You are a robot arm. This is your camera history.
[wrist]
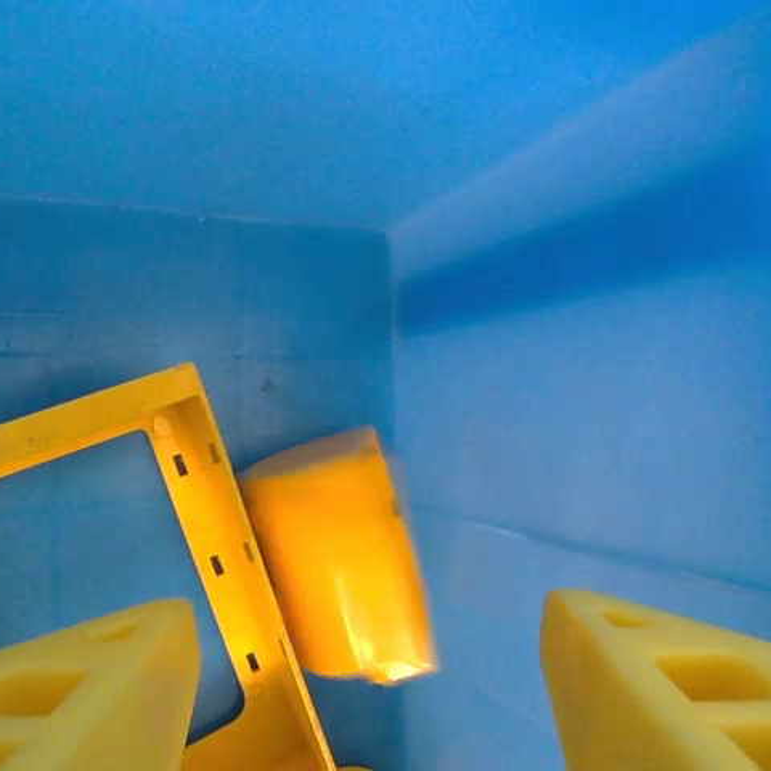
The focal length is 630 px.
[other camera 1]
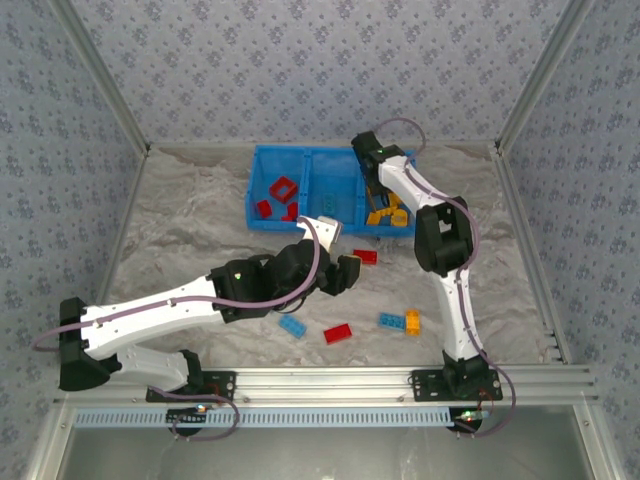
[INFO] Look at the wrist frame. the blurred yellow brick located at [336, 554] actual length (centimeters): 5.3
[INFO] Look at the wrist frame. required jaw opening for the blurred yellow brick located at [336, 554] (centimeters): 3.1
